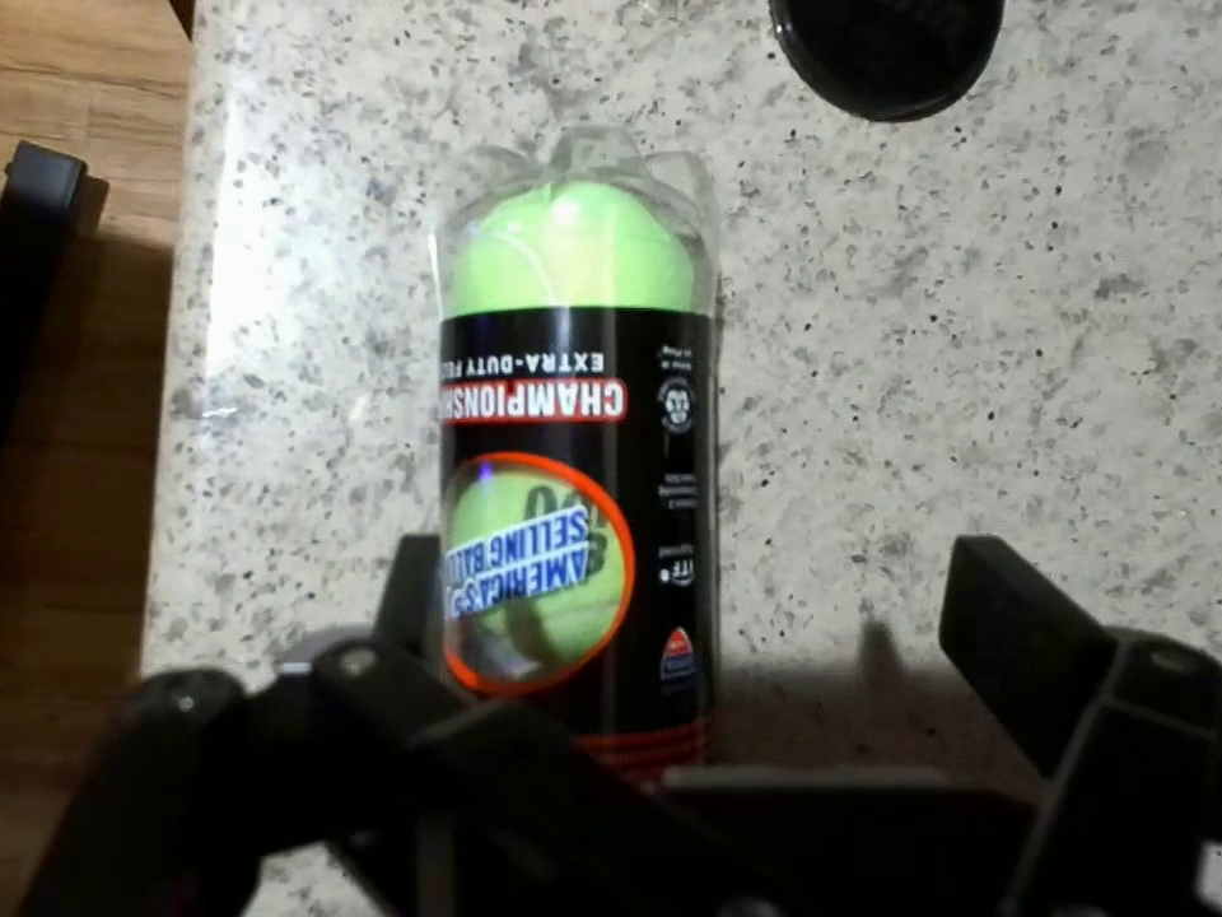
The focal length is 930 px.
Query: how big is the yellow-green tennis ball located at (x=573, y=246) lengthwise
Measure in cm. Roughly is fine.
Result: 5 centimetres
Query: What's the 3D distance the black lid located at (x=890, y=55) to the yellow-green tennis ball located at (x=573, y=246) (cm)? Roughly is fine.
Result: 16 centimetres
